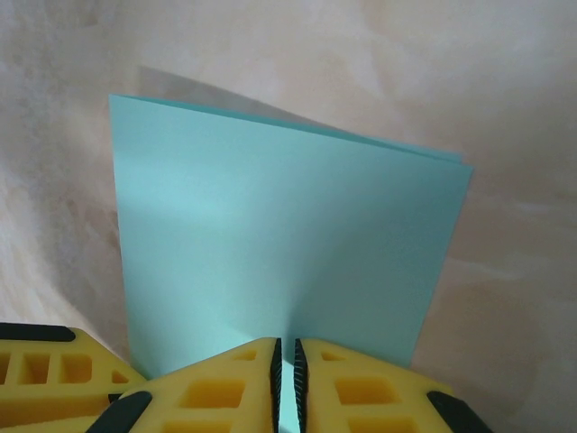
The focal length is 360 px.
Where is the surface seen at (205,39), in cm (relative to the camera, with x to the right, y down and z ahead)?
(-2.2, -4.7, 9.1)

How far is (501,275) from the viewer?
0.207 ft

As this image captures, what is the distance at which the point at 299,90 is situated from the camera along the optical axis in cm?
7.9

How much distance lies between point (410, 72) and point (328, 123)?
0.019 meters

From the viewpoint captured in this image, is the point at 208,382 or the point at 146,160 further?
the point at 146,160

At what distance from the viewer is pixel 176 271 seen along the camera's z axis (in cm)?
11.4

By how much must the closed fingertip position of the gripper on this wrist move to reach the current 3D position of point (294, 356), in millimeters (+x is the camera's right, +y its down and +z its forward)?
(1, 1, 1)

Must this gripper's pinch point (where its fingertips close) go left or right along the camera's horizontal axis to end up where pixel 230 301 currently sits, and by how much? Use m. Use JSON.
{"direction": "left", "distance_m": 0.017}

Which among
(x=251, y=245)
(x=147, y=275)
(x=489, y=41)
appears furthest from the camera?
(x=147, y=275)

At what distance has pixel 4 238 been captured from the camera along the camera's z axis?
0.693 ft

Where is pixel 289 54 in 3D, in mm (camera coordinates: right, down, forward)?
(0, -37, 78)

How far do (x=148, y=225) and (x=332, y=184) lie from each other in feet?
0.227

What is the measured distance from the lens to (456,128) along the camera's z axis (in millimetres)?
63

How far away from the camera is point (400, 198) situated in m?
0.070

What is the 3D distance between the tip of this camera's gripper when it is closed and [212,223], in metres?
0.041

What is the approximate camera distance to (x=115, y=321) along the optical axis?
0.496ft

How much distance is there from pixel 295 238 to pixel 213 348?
0.172 feet

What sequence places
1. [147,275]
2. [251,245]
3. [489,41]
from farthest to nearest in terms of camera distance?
[147,275] > [251,245] > [489,41]

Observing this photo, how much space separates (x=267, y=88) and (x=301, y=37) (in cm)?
1.4

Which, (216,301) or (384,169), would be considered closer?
(384,169)

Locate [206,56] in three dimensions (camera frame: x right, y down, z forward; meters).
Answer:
(-0.021, -0.043, 0.092)

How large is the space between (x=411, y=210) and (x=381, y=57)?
0.030m

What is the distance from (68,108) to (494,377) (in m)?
0.163

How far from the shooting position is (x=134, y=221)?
4.77 inches

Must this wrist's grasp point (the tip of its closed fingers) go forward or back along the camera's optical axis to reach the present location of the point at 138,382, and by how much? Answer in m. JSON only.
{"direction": "forward", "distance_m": 0.033}

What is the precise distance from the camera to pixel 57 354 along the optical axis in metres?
0.119

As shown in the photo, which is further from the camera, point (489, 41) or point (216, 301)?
point (216, 301)
